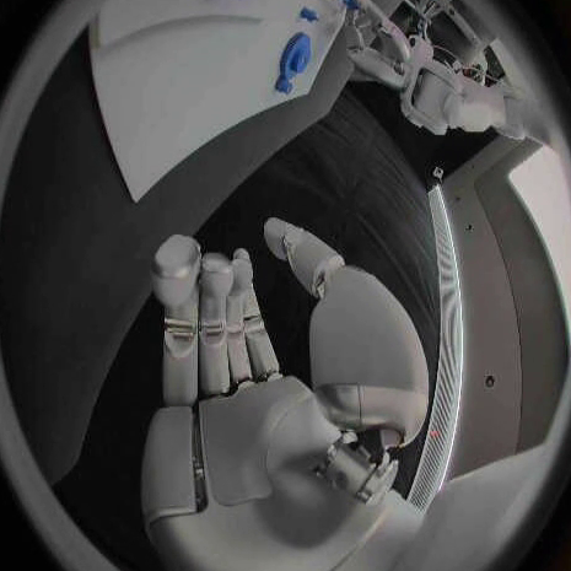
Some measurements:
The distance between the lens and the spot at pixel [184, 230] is 252 mm.
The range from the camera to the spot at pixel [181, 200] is 200 mm.
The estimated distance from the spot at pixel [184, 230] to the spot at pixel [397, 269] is 1258 mm.
